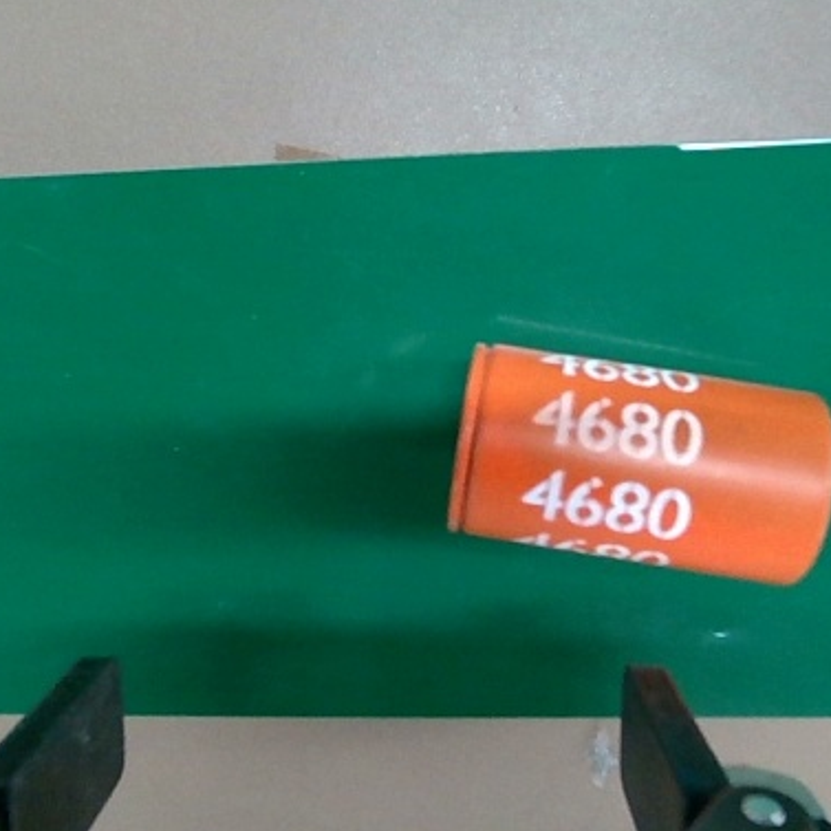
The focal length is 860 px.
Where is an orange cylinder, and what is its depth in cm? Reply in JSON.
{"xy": [644, 466], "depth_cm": 17.6}
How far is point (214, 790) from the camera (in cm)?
31.5
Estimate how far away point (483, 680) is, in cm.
22.8
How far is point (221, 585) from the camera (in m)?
0.231
